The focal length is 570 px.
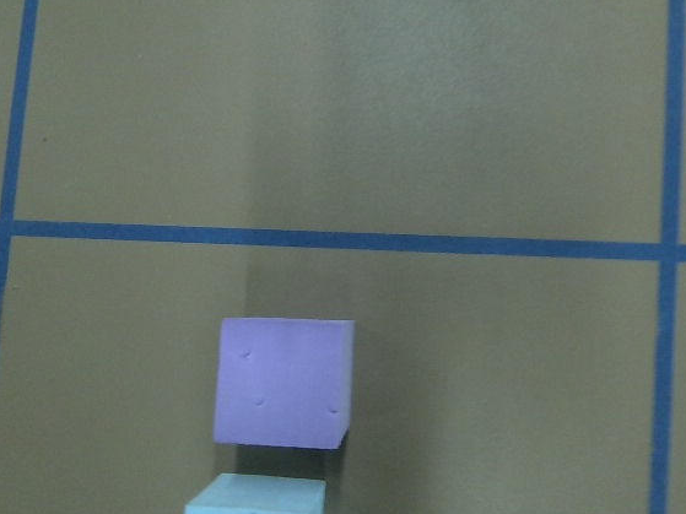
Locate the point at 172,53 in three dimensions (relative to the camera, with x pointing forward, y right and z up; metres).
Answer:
(0.360, -0.108, 0.129)

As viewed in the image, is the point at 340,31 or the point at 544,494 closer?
the point at 544,494

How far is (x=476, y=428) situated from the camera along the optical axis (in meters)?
0.32

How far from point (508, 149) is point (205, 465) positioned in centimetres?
25.9

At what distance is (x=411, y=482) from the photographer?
321 millimetres

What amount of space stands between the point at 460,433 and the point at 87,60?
327 millimetres

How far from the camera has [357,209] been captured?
0.34 meters

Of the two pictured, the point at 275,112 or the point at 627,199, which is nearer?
the point at 627,199

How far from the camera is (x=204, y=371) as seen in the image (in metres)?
0.34

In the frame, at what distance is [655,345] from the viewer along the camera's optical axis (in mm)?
312

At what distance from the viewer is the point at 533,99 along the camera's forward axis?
33.2cm

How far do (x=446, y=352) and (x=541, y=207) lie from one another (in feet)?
0.33

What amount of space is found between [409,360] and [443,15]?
0.21 m

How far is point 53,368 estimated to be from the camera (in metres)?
0.35

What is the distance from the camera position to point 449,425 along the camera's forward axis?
0.32 metres

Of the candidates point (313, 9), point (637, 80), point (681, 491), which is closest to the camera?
point (681, 491)

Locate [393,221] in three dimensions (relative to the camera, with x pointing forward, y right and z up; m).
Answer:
(0.335, 0.030, 0.021)

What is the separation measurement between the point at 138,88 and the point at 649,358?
13.59 inches

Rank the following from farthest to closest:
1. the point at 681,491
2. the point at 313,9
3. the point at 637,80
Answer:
the point at 313,9 > the point at 637,80 > the point at 681,491

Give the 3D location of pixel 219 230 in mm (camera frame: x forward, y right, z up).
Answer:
(347, -76, 17)

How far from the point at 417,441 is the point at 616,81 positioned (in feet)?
0.78

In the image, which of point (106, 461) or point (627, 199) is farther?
point (106, 461)

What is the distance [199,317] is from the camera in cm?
34.4
